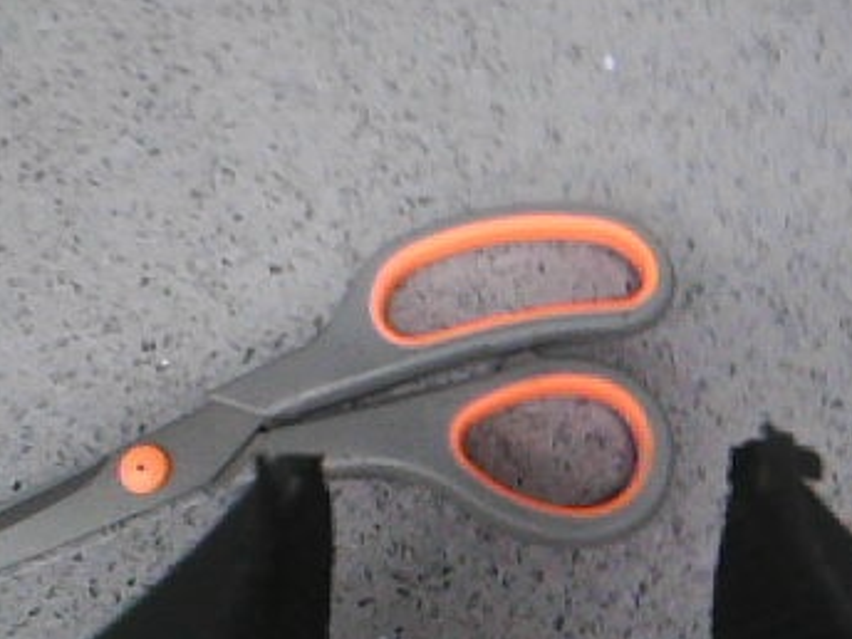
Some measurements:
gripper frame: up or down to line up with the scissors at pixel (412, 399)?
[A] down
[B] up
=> A
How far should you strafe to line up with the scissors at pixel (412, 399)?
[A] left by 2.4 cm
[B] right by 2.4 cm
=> A
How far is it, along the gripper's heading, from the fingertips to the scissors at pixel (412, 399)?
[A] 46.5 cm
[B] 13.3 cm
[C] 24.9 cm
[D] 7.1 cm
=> B
